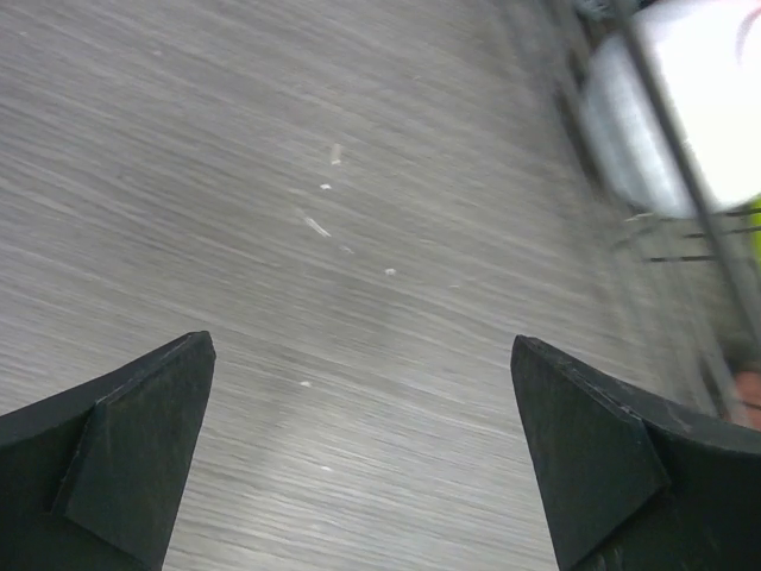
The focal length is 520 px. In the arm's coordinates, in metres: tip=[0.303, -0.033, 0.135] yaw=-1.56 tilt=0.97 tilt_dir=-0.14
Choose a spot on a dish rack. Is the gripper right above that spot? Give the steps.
Dish rack: pixel (700, 288)
Spot straight below the gripper: (310, 341)
Error right in the picture ≈ 0.240 m
Error up in the picture ≈ 0.031 m
Picture right, in the arm's axes = (cos(yaw), sin(yaw)) = (cos(-1.56), sin(-1.56)) = (0.011, -1.000)
Picture up, in the arm's axes = (-sin(yaw), cos(yaw)) = (1.000, 0.011)
Move = error right * picture right + error up * picture up = 0.240 * (0.011, -1.000) + 0.031 * (1.000, 0.011) = (0.034, -0.240) m
New position = tip + move = (0.303, -0.033) + (0.034, -0.240) = (0.337, -0.273) m
Length of the move = sqrt(0.034^2 + (-0.240)^2) = 0.242 m
Lined up (within 0.02 m)? 0.242 >= 0.02, so no
